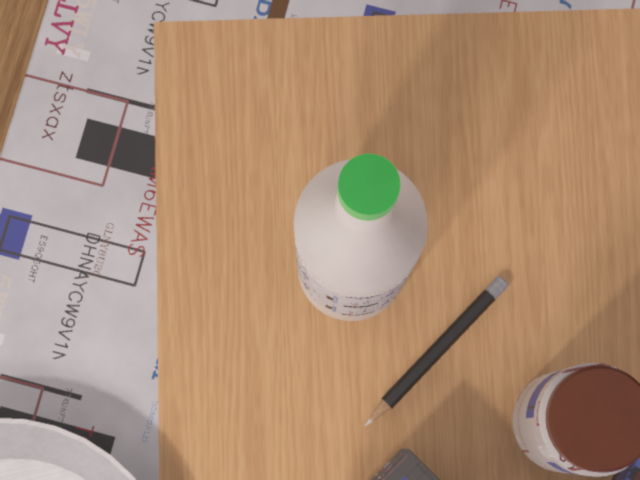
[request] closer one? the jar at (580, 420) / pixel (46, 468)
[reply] jar at (580, 420)
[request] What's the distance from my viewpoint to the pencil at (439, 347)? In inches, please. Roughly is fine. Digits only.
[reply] 35
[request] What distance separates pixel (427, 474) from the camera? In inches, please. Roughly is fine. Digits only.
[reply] 32
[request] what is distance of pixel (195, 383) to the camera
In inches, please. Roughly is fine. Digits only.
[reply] 36
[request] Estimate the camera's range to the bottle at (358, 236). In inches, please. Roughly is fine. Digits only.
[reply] 27
